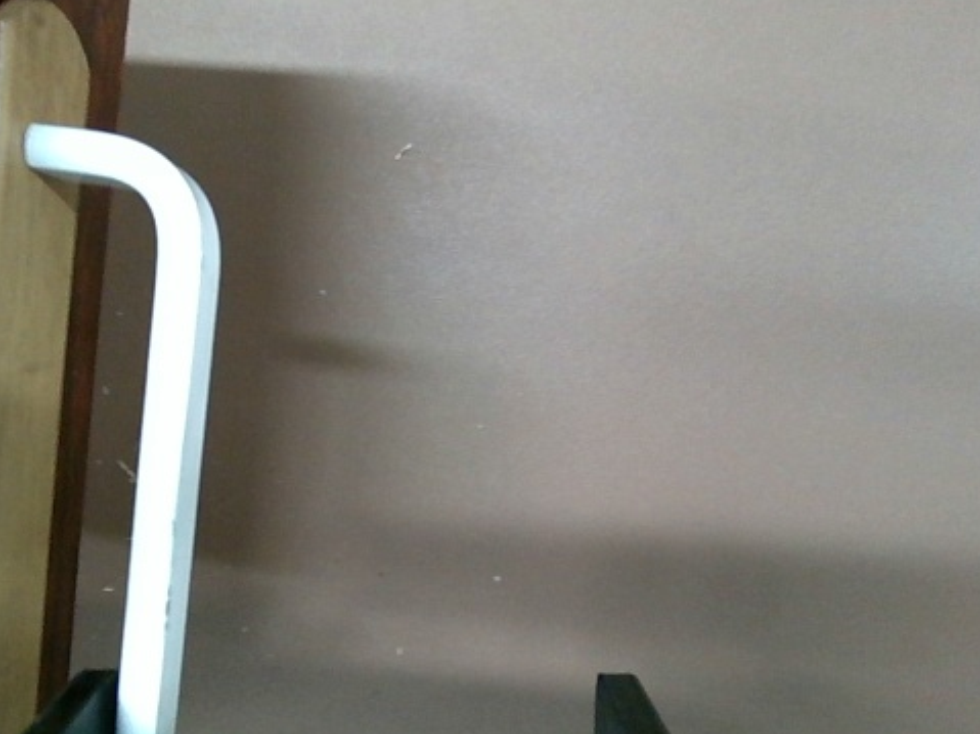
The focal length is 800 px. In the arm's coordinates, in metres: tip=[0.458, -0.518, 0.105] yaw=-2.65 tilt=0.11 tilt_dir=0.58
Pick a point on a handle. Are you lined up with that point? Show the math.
Handle: at (176, 491)
Going straight down, the gripper lands at: (421, 544)
Offset right in the picture ~ -0.025 m
Offset up in the picture ~ 0.050 m
Picture right, in the arm's axes = (cos(yaw), sin(yaw)) = (cos(-2.65), sin(-2.65)) = (-0.882, -0.472)
Picture up, in the arm's axes = (-sin(yaw), cos(yaw)) = (0.472, -0.882)
Move = offset right * picture right + offset up * picture up = -0.025 * (-0.882, -0.472) + 0.050 * (0.472, -0.882) = (0.046, -0.032) m
New position = tip + move = (0.458, -0.518) + (0.046, -0.032) = (0.504, -0.550) m
Length of the move = sqrt(0.046**2 + (-0.032)**2) = 0.056 m
Lined up (within 0.02 m)? 0.056 >= 0.02, so no
